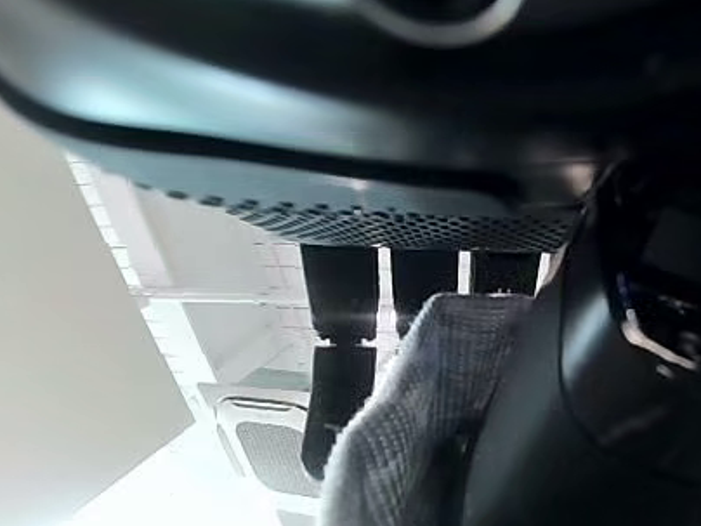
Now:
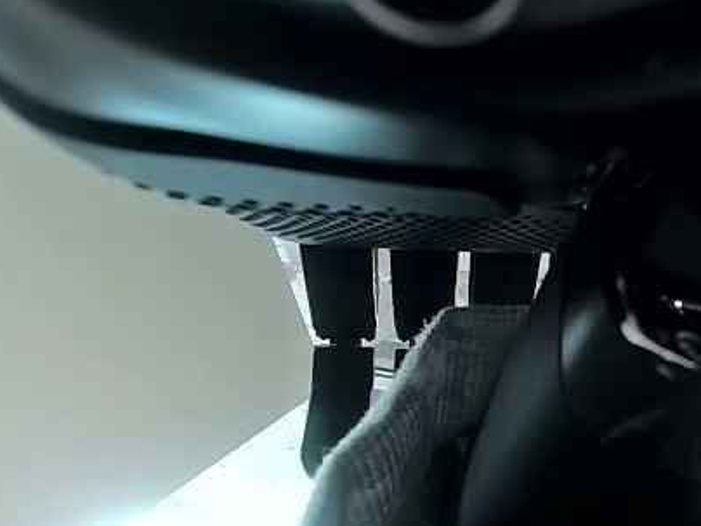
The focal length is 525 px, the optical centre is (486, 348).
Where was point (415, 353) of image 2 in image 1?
moved
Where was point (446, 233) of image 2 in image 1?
on the gripper
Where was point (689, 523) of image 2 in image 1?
on the gripper
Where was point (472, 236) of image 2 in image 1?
on the gripper
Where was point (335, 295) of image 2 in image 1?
on the gripper
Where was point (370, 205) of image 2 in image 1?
on the gripper
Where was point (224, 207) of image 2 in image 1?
on the gripper
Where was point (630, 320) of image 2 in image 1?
on the gripper
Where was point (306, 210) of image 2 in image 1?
on the gripper
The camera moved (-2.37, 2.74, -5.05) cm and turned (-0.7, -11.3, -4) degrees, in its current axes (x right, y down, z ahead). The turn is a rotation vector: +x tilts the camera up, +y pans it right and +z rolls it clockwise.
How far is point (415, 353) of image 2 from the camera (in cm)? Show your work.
Same point in image 1: it moved, so can't triangulate
Depth ≈ 8.9 cm
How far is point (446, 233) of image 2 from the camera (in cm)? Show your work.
Same point in image 1: it moves with the camera, so can't triangulate
Depth ≈ 8.2 cm
